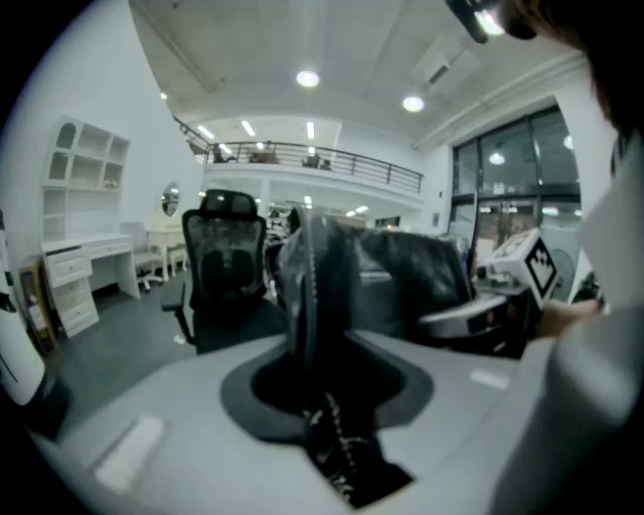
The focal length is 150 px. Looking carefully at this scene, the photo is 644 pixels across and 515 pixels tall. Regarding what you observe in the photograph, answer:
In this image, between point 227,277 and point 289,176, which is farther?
point 289,176

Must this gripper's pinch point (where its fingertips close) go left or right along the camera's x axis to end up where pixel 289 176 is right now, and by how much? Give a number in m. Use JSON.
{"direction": "left", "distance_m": 0.953}

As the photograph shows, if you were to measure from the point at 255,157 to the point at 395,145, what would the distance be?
4593 millimetres

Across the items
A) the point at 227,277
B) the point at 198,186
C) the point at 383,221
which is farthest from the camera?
the point at 383,221

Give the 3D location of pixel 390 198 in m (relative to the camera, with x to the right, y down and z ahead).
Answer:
(2.105, -1.825, 4.295)

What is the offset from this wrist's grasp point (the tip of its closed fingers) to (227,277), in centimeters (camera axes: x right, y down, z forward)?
(-55.7, 6.1, 68.3)

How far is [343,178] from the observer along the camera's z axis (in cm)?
408.3

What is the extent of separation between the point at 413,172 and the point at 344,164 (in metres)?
2.28

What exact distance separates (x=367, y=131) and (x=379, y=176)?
1.64m

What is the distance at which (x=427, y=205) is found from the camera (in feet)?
13.38

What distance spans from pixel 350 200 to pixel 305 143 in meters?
2.40

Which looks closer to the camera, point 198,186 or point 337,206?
point 198,186

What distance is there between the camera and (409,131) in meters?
3.63

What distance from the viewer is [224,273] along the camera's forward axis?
78.1cm

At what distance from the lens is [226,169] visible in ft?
12.18

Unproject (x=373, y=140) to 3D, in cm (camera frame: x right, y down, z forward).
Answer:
(165.1, -380.6, 406.5)

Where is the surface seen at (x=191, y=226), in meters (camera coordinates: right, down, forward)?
(-0.702, -0.165, 0.657)

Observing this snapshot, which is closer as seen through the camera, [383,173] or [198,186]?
[198,186]

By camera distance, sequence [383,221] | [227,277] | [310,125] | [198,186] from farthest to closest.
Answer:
[383,221] > [310,125] > [198,186] > [227,277]

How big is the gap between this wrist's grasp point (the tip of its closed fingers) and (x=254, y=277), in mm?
916

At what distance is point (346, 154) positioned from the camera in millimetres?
4129

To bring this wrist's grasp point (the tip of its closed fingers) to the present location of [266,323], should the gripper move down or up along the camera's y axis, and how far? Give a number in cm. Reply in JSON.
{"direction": "down", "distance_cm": 29.5}

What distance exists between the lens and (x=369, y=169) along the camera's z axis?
4212 mm

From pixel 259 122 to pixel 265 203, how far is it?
295.2 cm

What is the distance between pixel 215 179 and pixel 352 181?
4.15 meters

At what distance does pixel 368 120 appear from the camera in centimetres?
365.0

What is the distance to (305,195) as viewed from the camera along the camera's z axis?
4723 millimetres
